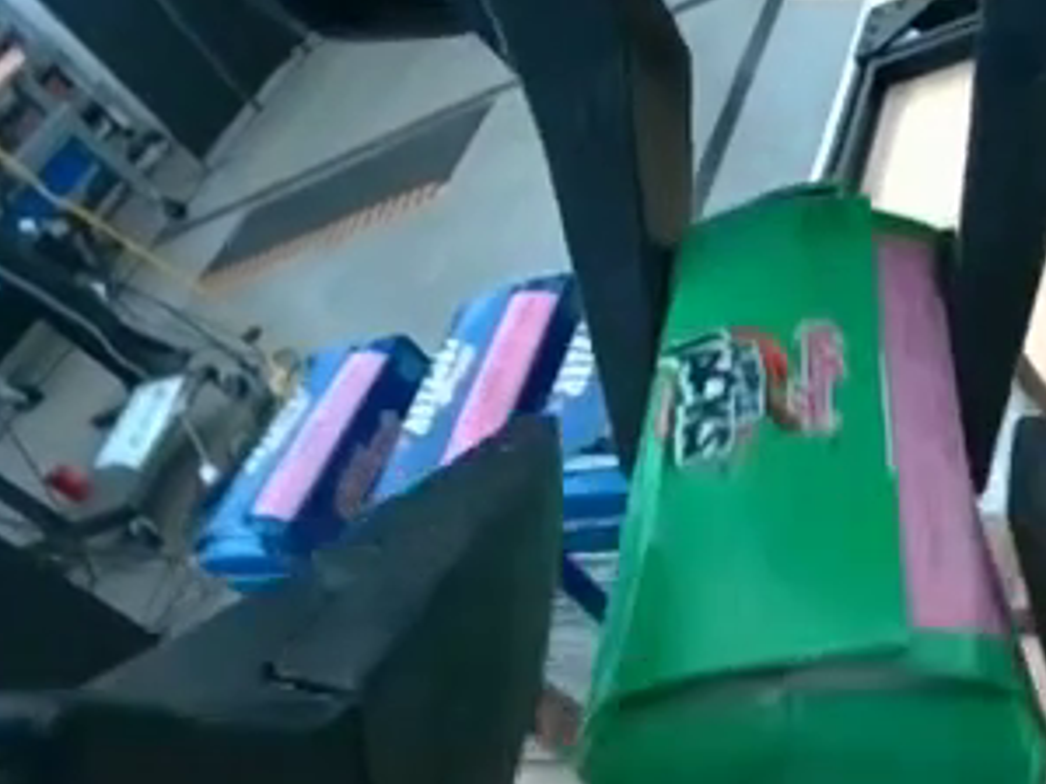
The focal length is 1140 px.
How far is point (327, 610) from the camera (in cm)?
6.7
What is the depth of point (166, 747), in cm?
4.1
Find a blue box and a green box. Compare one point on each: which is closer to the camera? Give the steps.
Blue box: pixel (330, 467), depth ≈ 29.4 cm
Green box: pixel (820, 747), depth ≈ 8.4 cm
Comparison: 8.4 < 29.4
Closer to the camera: green box
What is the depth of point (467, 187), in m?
3.505
